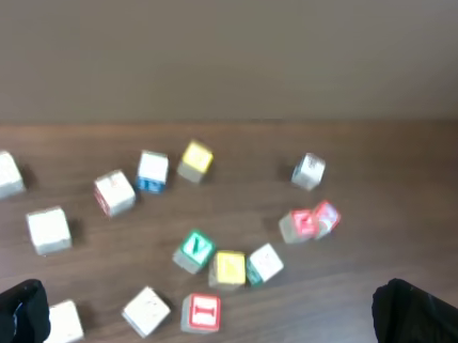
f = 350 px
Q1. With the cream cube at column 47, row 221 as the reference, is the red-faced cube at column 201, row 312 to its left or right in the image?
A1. right

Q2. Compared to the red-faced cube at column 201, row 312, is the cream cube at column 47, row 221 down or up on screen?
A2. up

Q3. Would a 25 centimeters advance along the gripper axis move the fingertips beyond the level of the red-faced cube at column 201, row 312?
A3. yes

